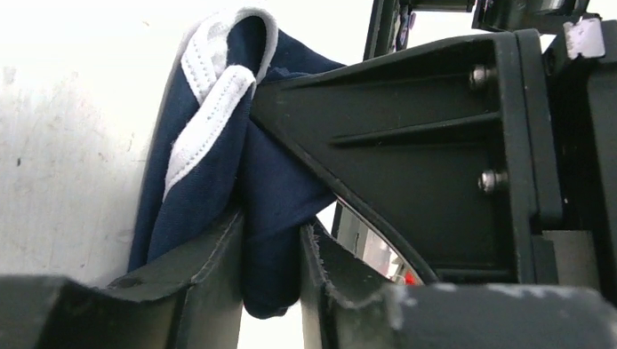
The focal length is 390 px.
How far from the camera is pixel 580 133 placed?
0.306 ft

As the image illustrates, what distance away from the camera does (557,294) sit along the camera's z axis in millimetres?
35

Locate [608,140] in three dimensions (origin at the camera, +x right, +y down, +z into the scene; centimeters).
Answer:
(6.6, -0.7, 8.8)

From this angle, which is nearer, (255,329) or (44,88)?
(44,88)

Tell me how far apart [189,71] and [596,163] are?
10.1 centimetres

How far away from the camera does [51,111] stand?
7.0cm

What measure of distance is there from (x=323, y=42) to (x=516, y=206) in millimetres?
143

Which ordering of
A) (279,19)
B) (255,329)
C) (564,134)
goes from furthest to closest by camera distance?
(255,329) > (279,19) > (564,134)

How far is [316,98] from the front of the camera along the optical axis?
123 mm

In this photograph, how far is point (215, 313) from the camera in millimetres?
92

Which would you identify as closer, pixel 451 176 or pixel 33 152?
pixel 33 152

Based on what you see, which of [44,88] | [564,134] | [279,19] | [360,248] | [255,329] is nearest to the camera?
[44,88]

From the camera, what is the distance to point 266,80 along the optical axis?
13.1 cm

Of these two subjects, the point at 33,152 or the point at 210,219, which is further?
the point at 210,219

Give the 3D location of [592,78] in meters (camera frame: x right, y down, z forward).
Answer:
(0.065, -0.022, 0.091)

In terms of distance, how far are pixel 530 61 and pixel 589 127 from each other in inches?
0.84

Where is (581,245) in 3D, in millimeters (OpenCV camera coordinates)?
(62, 16, 91)

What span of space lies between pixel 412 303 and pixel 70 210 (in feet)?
0.25

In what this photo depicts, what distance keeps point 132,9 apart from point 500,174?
0.10m

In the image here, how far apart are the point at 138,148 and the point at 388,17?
0.963ft

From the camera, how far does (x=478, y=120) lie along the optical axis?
104 millimetres

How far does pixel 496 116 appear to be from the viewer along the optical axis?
0.10 meters

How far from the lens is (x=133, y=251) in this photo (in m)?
0.10
